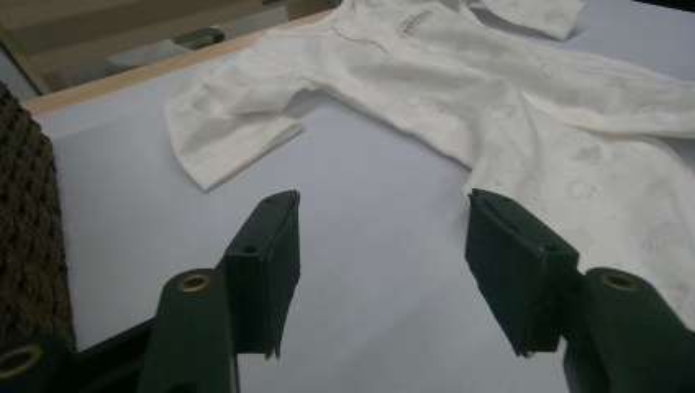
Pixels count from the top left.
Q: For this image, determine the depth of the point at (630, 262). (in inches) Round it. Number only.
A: 6
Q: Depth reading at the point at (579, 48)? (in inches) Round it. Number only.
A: 13
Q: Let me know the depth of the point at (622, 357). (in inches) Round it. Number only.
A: 2
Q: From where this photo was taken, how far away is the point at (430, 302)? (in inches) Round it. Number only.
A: 6
